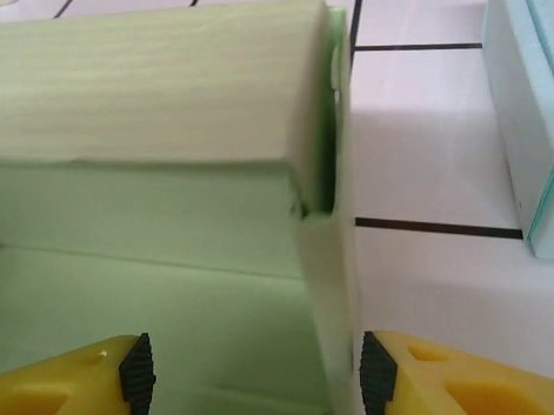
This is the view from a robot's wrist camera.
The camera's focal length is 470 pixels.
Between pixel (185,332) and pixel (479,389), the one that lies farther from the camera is pixel (185,332).
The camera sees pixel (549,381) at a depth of 7.2 centimetres.
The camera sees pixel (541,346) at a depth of 13.4 centimetres.
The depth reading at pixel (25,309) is 16.7 centimetres.
